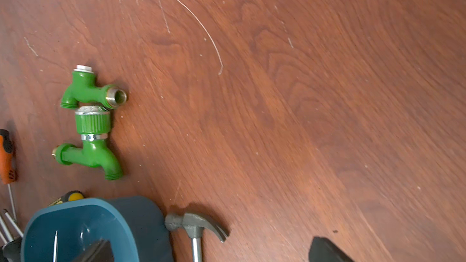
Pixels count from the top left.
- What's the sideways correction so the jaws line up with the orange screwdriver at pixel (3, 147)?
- Left by 33.9 centimetres
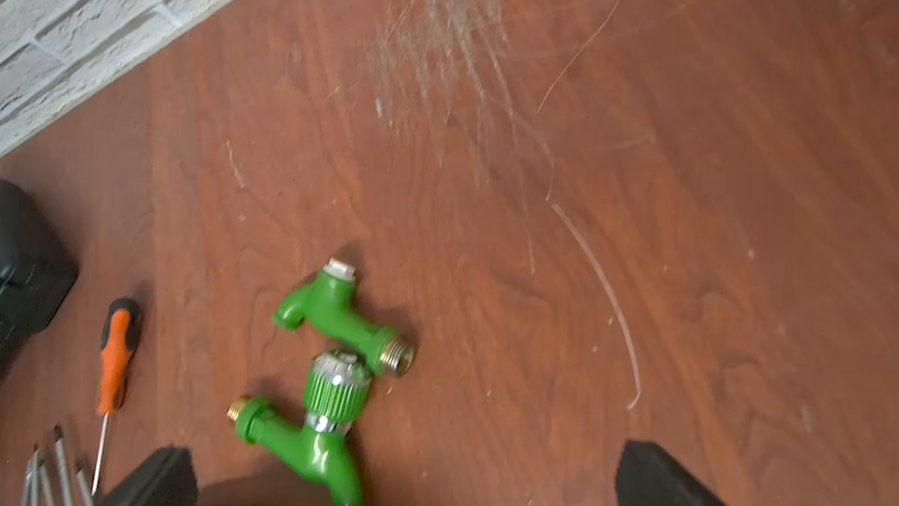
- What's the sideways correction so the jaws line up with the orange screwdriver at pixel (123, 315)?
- Left by 24.6 centimetres
